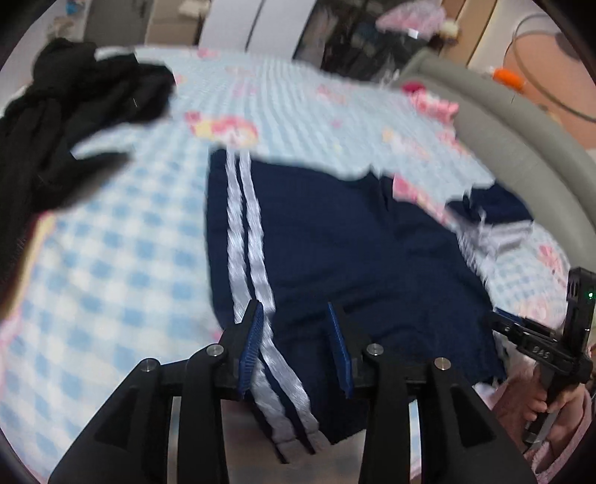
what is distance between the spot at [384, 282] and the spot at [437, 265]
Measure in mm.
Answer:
approx. 103 millimeters
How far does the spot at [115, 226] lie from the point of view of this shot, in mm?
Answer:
approx. 140 millimeters
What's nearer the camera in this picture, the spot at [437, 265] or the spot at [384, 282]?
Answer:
the spot at [384, 282]
